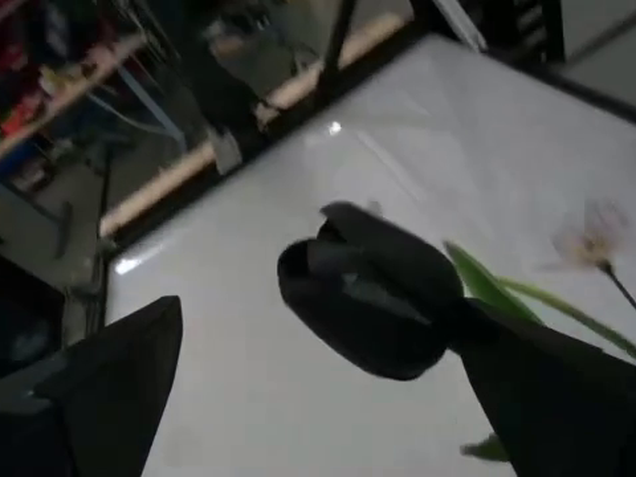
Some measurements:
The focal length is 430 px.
**Question:** How far is the dark bud at x=374, y=294 displaced vertically from the end effector's aim, in the end effector frame in cm? Use signs: + is down.
**Answer:** -0.8

**Question:** Lateral shift needed to align the end effector with the dark bud at x=374, y=294 in cm? Positive means left.
**Answer:** -1.0

